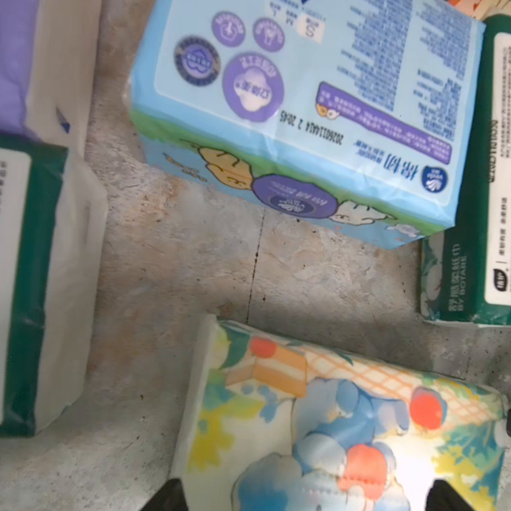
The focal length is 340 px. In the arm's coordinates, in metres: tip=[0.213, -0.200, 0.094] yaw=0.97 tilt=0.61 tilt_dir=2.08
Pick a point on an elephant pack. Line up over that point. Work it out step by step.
Elephant pack: at (332, 461)
Going straight down, the gripper lands at: (278, 446)
Gap right in the image ≈ 0.021 m
Gap up in the image ≈ -0.007 m
Image right, in the arm's axes = (cos(yaw), sin(yaw)) = (cos(0.97), sin(0.97)) = (0.565, 0.825)
Image up, in the arm's axes = (-sin(yaw), cos(yaw)) = (-0.825, 0.565)
Move = gap right * image right + gap up * image up = 0.021 * (0.565, 0.825) + (-0.007) * (-0.825, 0.565) = (0.018, 0.013) m
Target = tip + move = (0.213, -0.200) + (0.018, 0.013) = (0.231, -0.187) m
Length of the move = sqrt(0.018^2 + 0.013^2) = 0.022 m
Lined up already (within 0.02 m)? 0.022 >= 0.02, so no
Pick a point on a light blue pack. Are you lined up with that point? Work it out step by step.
Light blue pack: at (300, 104)
Going straight down, the gripper lands at: (278, 446)
Gap right in the image ≈ 0.007 m
Gap up in the image ≈ 0.121 m
Image right, in the arm's axes = (cos(yaw), sin(yaw)) = (cos(0.97), sin(0.97)) = (0.565, 0.825)
Image up, in the arm's axes = (-sin(yaw), cos(yaw)) = (-0.825, 0.565)
Move = gap right * image right + gap up * image up = 0.007 * (0.565, 0.825) + 0.121 * (-0.825, 0.565) = (-0.096, 0.074) m
Target = tip + move = (0.213, -0.200) + (-0.096, 0.074) = (0.117, -0.126) m
Length of the move = sqrt((-0.096)^2 + 0.074^2) = 0.121 m
Lined up (within 0.02 m)? 0.121 >= 0.02, so no
